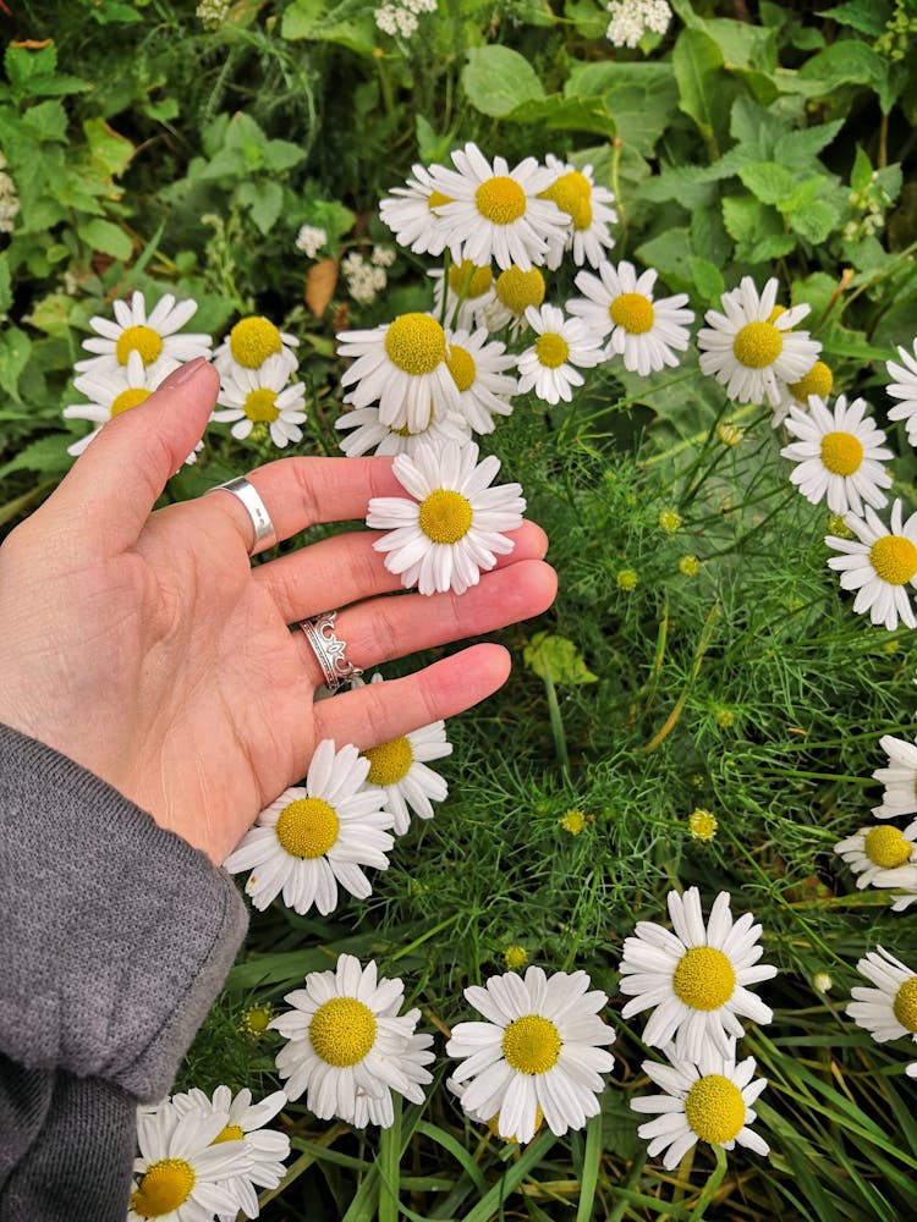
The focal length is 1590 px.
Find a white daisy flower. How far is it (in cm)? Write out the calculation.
Pixel: (317, 836)
Endpoints: (257, 908), (368, 760)
Apparent size = sqrt((368 - 257)**2 + (908 - 760)**2) = 185 px
Actual size ~ 4.5 cm
Distance from the camera = focal length * actual size / apparent size = 1590 * 4.5 / 185 = 38.7 cm
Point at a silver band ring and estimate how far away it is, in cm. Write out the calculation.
Pixel: (252, 511)
Endpoints: (232, 479), (272, 546)
Apparent size = sqrt((272 - 232)**2 + (546 - 479)**2) = 78 px
Actual size ~ 2.1 cm
Distance from the camera = focal length * actual size / apparent size = 1590 * 2.1 / 78 = 42.8 cm
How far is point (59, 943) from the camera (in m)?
0.354
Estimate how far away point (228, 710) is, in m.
0.416
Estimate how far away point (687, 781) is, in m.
0.451
